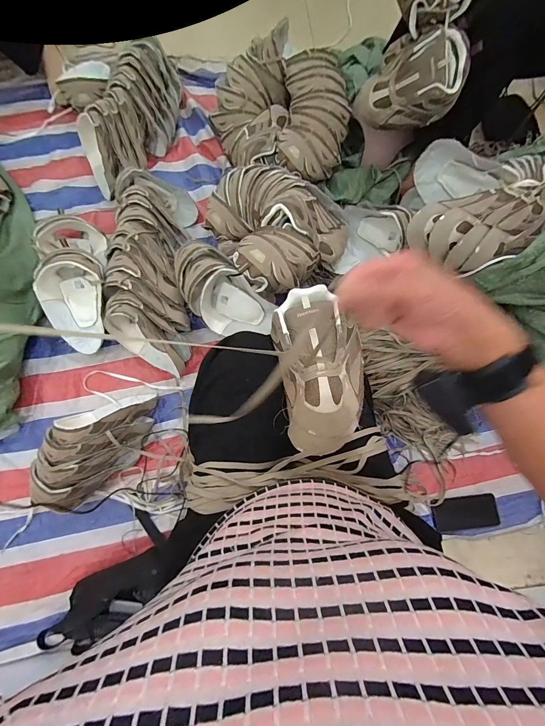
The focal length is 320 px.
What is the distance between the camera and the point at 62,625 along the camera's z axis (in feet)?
2.273

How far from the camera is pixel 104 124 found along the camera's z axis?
85.2 centimetres

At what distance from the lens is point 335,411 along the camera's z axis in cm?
42.2

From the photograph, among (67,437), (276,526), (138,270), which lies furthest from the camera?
(138,270)

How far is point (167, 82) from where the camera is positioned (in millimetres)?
946

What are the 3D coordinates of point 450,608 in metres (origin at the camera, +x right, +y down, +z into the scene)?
(0.108, 0.149, 0.191)

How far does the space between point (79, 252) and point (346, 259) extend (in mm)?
705

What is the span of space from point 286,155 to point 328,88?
20.7cm

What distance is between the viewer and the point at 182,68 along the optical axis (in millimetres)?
1020

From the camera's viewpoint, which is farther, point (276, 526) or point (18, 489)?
point (18, 489)

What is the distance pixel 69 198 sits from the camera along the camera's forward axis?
0.950 meters

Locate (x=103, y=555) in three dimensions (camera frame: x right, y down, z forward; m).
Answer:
(-0.399, 0.453, 0.743)

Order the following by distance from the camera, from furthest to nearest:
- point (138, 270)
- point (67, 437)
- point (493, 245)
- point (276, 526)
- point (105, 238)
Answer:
point (105, 238) → point (138, 270) → point (67, 437) → point (493, 245) → point (276, 526)

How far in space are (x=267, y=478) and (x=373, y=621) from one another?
10.69 inches

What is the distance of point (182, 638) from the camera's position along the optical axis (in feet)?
0.601

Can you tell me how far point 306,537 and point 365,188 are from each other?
3.068ft

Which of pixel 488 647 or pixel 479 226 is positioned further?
pixel 479 226

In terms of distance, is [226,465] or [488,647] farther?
[226,465]

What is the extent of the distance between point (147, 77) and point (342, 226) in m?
0.707

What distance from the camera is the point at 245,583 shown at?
0.213m

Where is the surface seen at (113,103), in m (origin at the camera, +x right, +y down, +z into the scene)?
(-0.431, -0.704, 0.857)

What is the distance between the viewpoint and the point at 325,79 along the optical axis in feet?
2.740

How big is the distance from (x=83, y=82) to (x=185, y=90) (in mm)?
291
